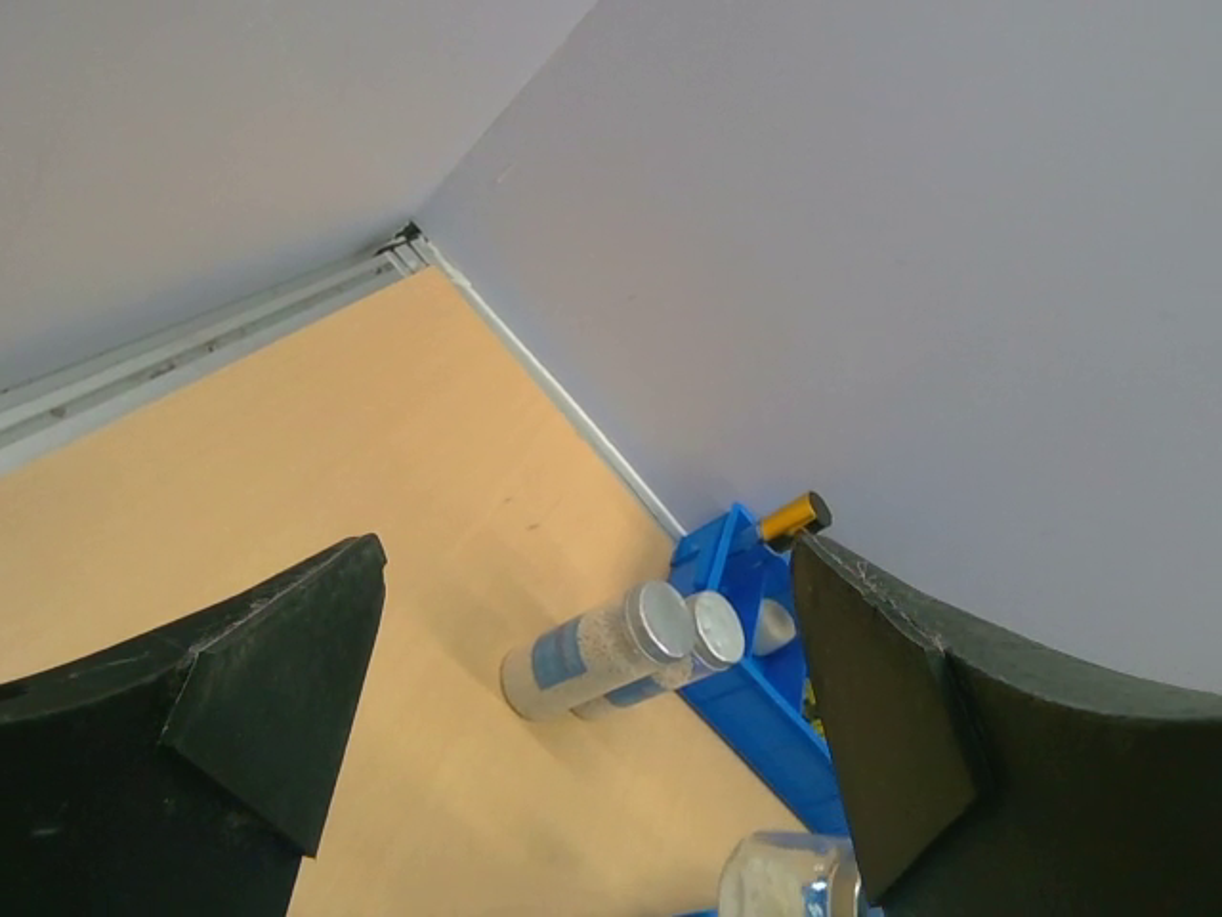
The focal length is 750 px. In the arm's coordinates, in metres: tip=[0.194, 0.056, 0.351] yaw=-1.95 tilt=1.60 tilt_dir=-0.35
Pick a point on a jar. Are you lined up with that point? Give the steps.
Jar: pixel (617, 644)
Going straight down, the gripper lands at: (65, 874)
Offset right in the image ≈ 0.237 m
Offset up in the image ≈ 0.159 m
Image right, in the arm's axes = (cos(yaw), sin(yaw)) = (cos(-1.95), sin(-1.95)) = (-0.370, -0.929)
Image up, in the arm's axes = (-sin(yaw), cos(yaw)) = (0.929, -0.370)
Move = offset right × image right + offset up × image up = 0.237 × (-0.370, -0.929) + 0.159 × (0.929, -0.370) = (0.060, -0.279) m
Target = tip + move = (0.194, 0.056) + (0.060, -0.279) = (0.254, -0.223) m
Distance to move = √(0.060² + (-0.279)²) = 0.285 m
Lined up (within 0.02 m)? 0.285 ≥ 0.02, so no
